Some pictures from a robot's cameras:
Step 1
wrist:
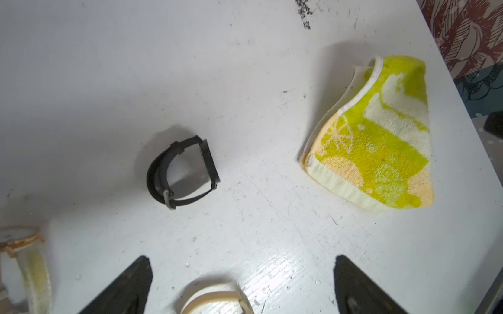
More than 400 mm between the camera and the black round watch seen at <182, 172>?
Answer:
no
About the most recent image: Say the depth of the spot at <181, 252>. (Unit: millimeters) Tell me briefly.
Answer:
188 mm or so.
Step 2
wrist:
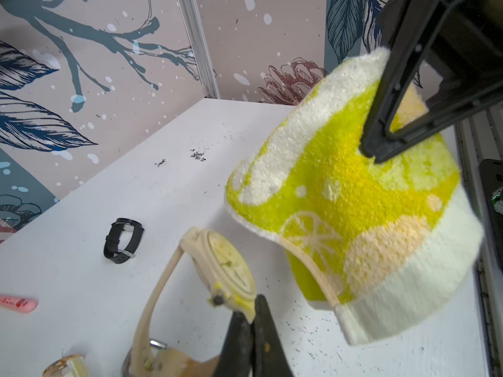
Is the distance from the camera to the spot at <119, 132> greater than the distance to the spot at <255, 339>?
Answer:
yes
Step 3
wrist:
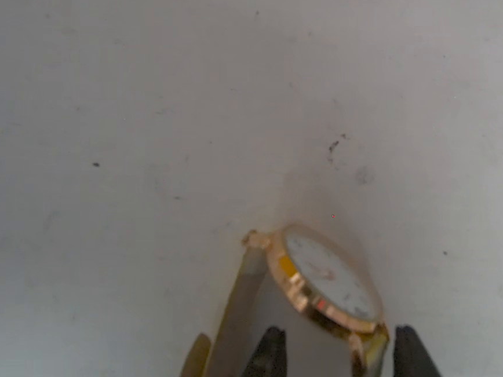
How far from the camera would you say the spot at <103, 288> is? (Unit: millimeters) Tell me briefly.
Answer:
120 mm or so.
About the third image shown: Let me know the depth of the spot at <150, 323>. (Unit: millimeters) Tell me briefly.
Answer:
About 119 mm.
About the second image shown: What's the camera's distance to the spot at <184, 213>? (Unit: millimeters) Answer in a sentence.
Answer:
It's 383 mm away.
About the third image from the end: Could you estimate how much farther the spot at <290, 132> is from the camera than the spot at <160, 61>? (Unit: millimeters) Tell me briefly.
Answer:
49 mm.
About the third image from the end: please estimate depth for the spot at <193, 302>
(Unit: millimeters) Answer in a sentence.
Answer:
It's roughly 177 mm from the lens.
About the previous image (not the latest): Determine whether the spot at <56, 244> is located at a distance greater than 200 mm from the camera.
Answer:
yes
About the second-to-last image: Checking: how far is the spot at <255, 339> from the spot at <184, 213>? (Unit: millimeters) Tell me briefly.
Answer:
Estimated: 334 mm.
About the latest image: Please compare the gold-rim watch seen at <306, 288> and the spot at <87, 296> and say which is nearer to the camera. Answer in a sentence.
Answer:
The gold-rim watch seen at <306, 288> is in front.
